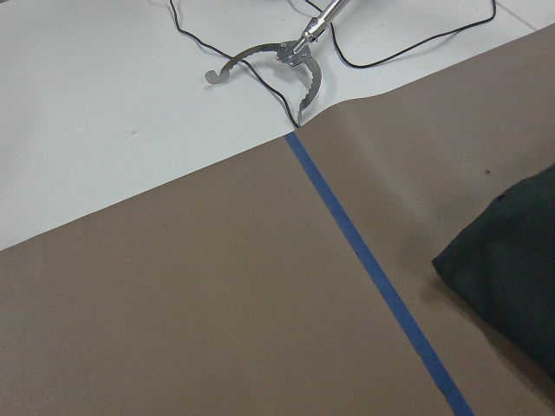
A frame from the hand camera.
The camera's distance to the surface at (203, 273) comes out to 0.305 m.
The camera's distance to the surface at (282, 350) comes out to 0.268 m.
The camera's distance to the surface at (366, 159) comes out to 0.340 m.
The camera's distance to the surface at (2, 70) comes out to 0.653 m.
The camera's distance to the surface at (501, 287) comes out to 0.261 m.
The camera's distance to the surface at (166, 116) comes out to 0.551 m.
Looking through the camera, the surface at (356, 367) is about 0.256 m away.
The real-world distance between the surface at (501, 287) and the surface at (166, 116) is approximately 0.451 m.
